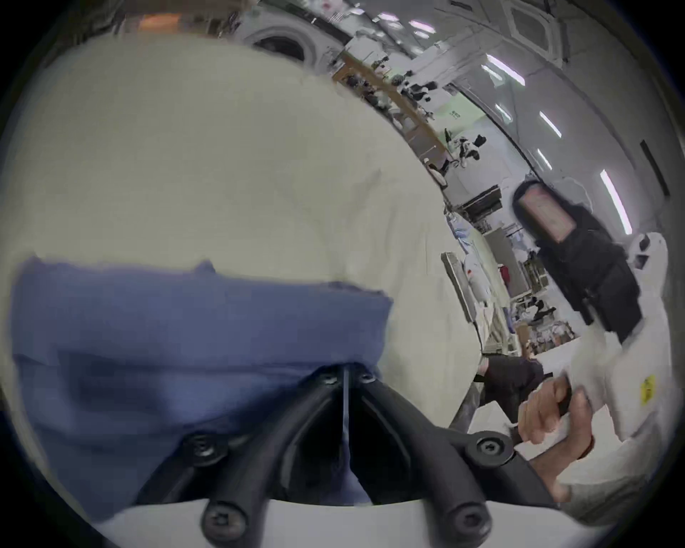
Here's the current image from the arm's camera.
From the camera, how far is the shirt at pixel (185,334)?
That's 3.0 in.

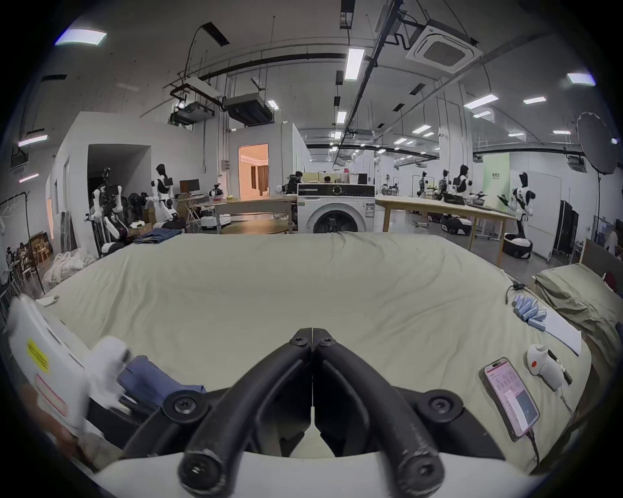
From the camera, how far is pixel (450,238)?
That's 124.0 in.

